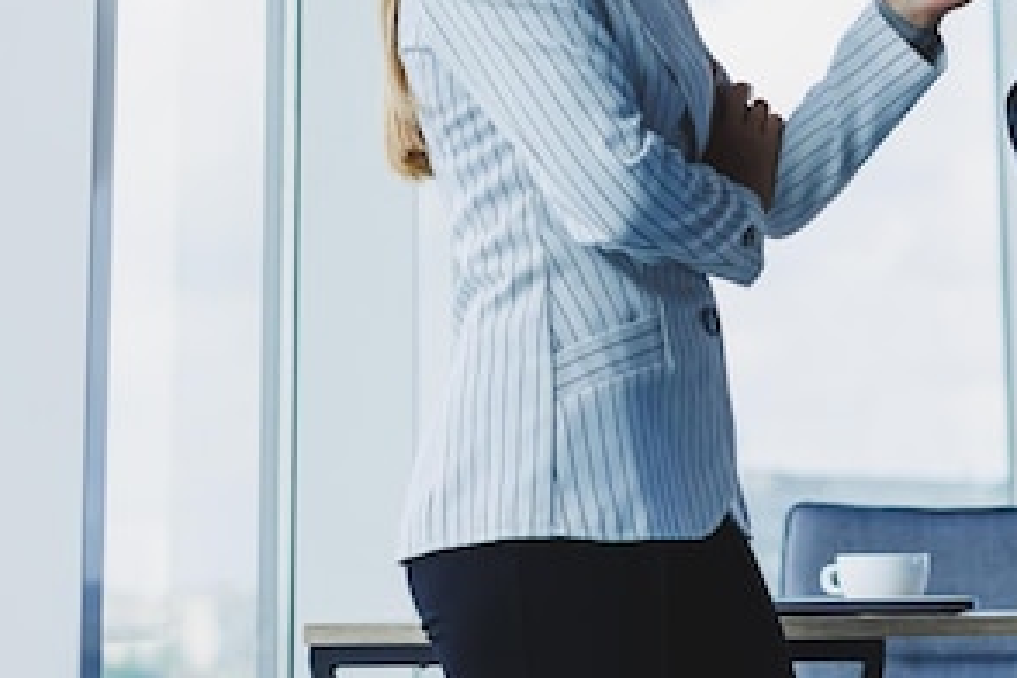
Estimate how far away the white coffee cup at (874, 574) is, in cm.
314.1
